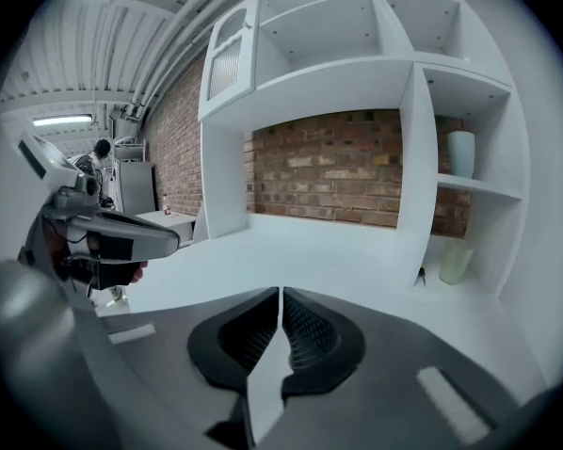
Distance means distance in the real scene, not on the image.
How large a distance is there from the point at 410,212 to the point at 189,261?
66.6cm

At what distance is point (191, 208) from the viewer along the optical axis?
4.115ft

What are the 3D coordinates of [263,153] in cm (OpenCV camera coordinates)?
(-9.9, -38.0, 70.5)

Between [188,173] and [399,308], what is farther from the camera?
[188,173]

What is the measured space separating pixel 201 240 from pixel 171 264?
27.17 inches

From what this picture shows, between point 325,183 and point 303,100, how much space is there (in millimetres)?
336

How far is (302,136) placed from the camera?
1.895 feet

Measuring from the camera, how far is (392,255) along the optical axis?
0.410 metres

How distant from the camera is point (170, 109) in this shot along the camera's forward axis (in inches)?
46.38

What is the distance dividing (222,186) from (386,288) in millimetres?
692

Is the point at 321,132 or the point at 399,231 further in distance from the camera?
the point at 321,132

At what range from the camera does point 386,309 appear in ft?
0.706

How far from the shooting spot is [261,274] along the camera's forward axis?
1.185 ft

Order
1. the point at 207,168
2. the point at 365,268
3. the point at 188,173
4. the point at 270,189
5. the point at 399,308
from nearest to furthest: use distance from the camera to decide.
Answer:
the point at 399,308 → the point at 365,268 → the point at 207,168 → the point at 270,189 → the point at 188,173

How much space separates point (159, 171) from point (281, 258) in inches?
91.23

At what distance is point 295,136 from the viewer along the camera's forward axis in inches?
23.42

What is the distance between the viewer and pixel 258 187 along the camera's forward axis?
776mm

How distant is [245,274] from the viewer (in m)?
0.361

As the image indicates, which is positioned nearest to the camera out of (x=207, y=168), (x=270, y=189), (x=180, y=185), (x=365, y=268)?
(x=365, y=268)

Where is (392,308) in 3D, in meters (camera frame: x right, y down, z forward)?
(0.216, 0.166, 0.213)

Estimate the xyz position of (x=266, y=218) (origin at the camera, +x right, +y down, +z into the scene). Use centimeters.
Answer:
(-7.2, -3.0, 69.2)

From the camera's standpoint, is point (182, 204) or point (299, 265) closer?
point (299, 265)

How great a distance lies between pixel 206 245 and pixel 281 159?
1.721 ft
